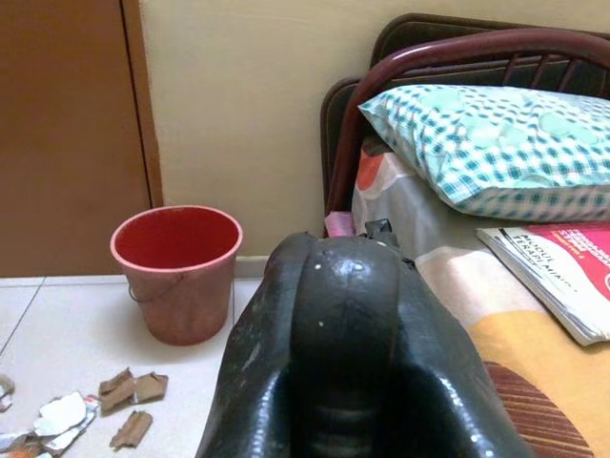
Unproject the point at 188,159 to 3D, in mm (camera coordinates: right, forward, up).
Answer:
(-308, 1016, 164)

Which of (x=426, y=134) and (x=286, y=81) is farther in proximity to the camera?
(x=286, y=81)

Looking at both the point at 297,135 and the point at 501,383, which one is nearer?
the point at 501,383

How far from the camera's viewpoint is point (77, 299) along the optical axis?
1.099m

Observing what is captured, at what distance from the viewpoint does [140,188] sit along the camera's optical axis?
1.041 m

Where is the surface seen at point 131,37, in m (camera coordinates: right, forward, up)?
(-0.384, 0.854, 0.404)

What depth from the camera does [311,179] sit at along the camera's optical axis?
1095 mm

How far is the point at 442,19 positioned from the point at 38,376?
124.1cm

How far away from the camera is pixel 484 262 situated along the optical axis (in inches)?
20.93

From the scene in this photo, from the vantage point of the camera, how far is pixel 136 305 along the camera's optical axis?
1104 millimetres

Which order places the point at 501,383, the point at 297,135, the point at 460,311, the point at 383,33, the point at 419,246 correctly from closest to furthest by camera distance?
the point at 501,383, the point at 460,311, the point at 419,246, the point at 383,33, the point at 297,135

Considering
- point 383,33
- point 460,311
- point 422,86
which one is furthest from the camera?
point 383,33

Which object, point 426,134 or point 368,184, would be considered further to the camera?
point 368,184

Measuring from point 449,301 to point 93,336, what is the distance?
2.964ft

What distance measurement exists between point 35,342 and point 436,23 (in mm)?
1231

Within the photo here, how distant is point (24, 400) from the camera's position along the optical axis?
861 mm

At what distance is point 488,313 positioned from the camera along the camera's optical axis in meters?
0.473

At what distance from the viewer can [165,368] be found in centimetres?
96.0

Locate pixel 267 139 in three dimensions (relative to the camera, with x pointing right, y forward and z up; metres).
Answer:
(-0.102, 1.013, 0.215)

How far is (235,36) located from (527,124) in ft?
2.056

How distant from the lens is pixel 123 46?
86.2 centimetres

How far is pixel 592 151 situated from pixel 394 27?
49.8cm

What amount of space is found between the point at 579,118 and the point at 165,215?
93.0 cm
